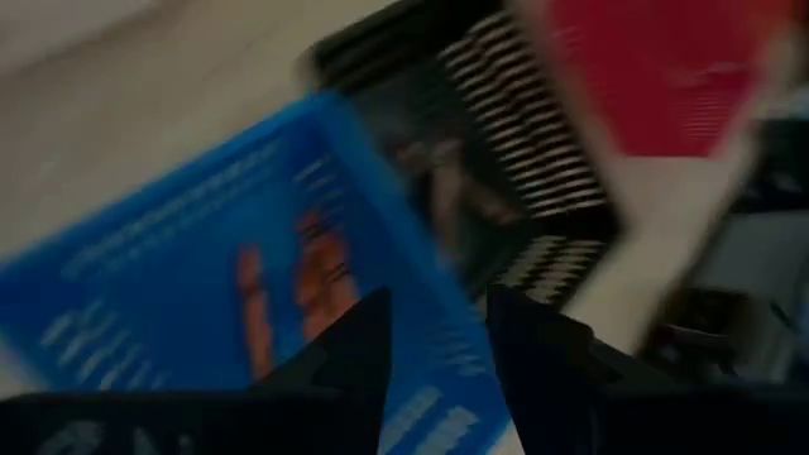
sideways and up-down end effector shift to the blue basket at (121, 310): Left 0.123 m, down 0.029 m
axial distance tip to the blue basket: 0.043 m
